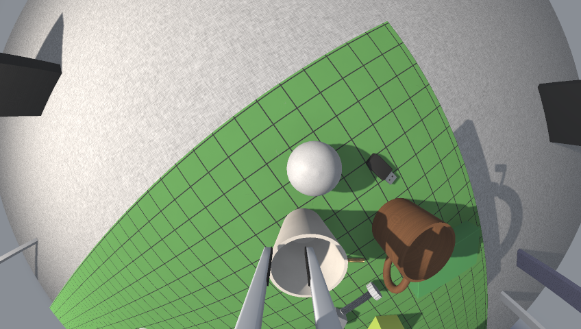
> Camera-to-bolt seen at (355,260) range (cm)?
About 24.6 centimetres.
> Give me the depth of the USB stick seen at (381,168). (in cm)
About 22.6 centimetres.
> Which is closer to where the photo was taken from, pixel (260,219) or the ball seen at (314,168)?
The ball seen at (314,168).
